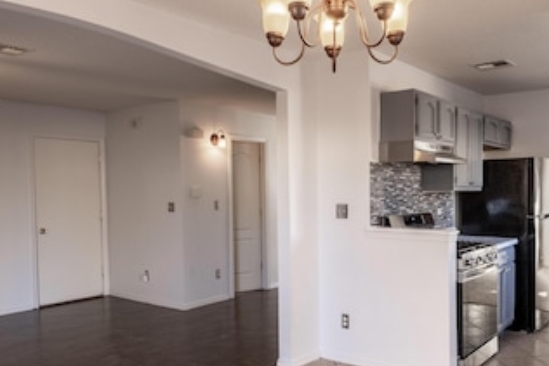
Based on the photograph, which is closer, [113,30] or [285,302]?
[113,30]

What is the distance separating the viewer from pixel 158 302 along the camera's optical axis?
624 cm

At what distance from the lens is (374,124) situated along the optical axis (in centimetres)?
382

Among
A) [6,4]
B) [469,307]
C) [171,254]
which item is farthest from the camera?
[171,254]

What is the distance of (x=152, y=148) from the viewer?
6317 millimetres

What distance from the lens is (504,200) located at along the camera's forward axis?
471 cm

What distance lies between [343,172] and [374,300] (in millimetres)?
1002

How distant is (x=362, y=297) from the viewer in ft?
12.5

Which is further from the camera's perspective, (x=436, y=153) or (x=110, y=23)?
(x=436, y=153)

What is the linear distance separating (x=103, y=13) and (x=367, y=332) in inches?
107

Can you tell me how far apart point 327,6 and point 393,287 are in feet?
7.95

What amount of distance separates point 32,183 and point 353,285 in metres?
4.23

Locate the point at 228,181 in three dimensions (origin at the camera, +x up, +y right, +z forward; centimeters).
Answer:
(1, -54, 655)

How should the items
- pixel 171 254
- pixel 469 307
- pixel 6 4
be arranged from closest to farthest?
pixel 6 4 → pixel 469 307 → pixel 171 254

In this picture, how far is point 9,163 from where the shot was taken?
6.13m

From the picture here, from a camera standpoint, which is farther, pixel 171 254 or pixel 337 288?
pixel 171 254

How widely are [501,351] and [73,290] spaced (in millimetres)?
5072

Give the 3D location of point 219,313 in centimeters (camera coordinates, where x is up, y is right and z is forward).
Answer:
(-146, -58, 573)

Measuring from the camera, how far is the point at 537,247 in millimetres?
4555

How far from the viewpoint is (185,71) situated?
461cm

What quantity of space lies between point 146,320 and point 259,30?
345 cm

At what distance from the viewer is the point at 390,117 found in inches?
151

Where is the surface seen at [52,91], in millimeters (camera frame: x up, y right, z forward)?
(918, -2219, 5588)
